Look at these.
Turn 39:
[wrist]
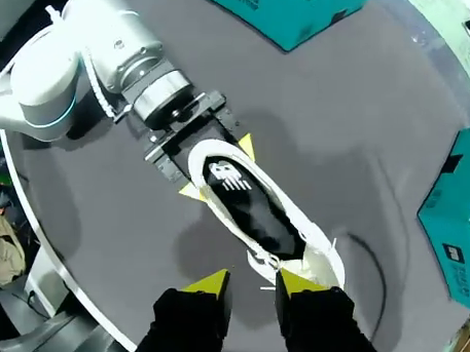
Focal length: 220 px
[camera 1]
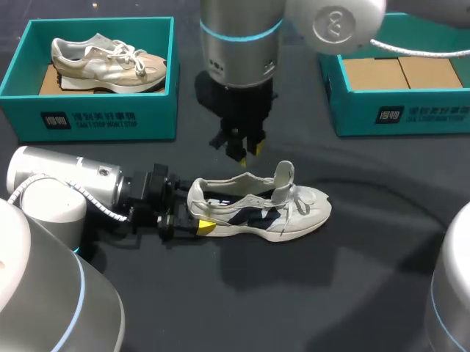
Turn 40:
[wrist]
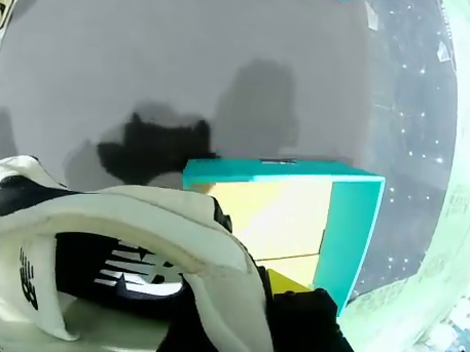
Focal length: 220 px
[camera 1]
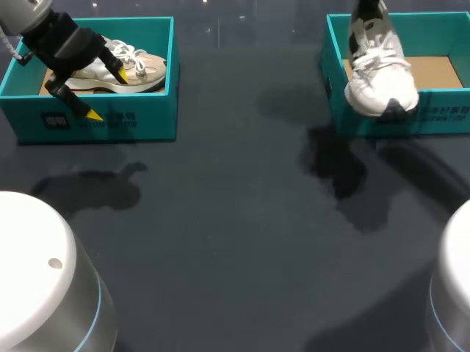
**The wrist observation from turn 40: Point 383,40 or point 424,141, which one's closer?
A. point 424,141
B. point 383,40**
B

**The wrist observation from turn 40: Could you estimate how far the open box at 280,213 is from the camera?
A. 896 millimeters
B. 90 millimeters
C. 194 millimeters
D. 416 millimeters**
D

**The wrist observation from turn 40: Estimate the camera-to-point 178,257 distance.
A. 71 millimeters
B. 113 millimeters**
A

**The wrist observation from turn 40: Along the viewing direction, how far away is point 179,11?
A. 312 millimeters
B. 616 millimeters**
A

